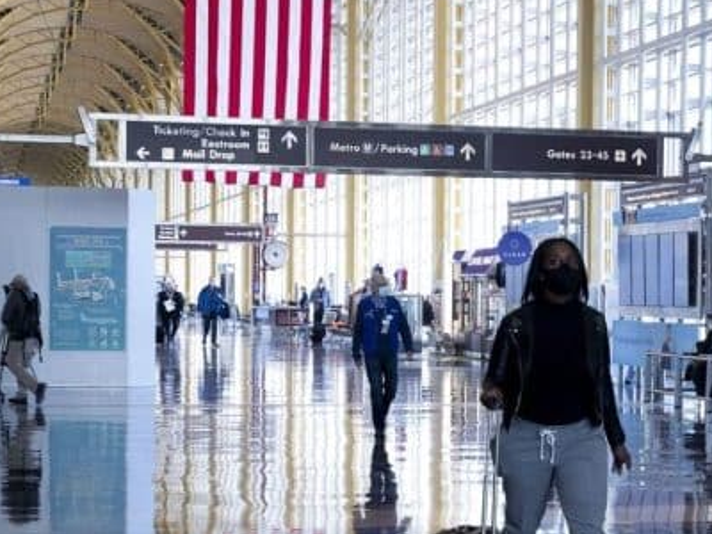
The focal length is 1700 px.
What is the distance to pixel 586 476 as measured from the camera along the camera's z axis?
692 centimetres

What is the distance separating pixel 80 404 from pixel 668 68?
1434 centimetres

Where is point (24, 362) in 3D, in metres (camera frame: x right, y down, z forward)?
(-4.15, 1.20, 21.54)

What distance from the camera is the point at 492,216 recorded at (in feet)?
141

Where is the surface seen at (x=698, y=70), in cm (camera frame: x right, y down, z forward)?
(617, -355, 3032)

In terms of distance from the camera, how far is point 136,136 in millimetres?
23477

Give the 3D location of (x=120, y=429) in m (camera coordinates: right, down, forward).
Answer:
(-2.54, 1.76, 18.46)

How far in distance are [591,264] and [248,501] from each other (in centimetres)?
2281

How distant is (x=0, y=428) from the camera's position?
61.3 ft

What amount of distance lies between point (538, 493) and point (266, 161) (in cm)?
1685

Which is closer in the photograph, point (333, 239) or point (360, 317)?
point (360, 317)

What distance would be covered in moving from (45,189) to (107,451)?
34.7 feet

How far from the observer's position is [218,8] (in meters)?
22.0

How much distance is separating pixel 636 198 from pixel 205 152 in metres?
6.11

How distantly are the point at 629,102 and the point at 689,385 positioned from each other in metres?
12.4

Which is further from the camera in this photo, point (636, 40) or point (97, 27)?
point (97, 27)

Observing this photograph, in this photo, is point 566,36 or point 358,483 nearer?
point 358,483

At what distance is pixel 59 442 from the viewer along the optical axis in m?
17.0

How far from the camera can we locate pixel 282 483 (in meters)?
13.4

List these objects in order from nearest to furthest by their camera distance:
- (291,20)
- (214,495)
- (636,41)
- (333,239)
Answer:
1. (214,495)
2. (291,20)
3. (636,41)
4. (333,239)

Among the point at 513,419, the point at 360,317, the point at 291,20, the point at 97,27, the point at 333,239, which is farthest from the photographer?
the point at 97,27

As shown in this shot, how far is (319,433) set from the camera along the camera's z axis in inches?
717

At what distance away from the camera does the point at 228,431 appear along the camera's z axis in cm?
1845
